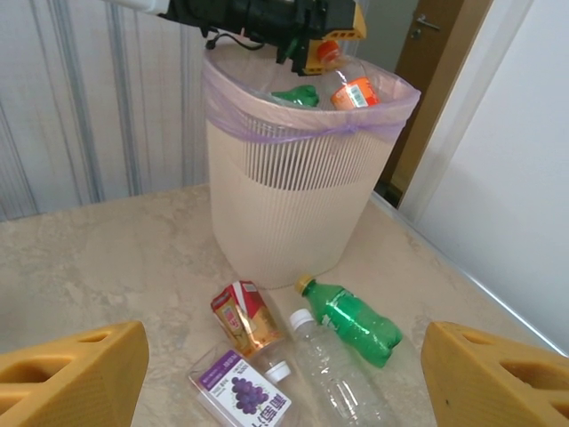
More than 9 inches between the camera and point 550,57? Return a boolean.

true

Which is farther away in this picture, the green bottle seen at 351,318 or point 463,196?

point 463,196

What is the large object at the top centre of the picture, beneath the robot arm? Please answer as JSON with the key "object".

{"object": "trash bin"}

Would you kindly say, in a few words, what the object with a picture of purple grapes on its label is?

A plastic drink bottle

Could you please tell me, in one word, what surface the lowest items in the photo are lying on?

Floor

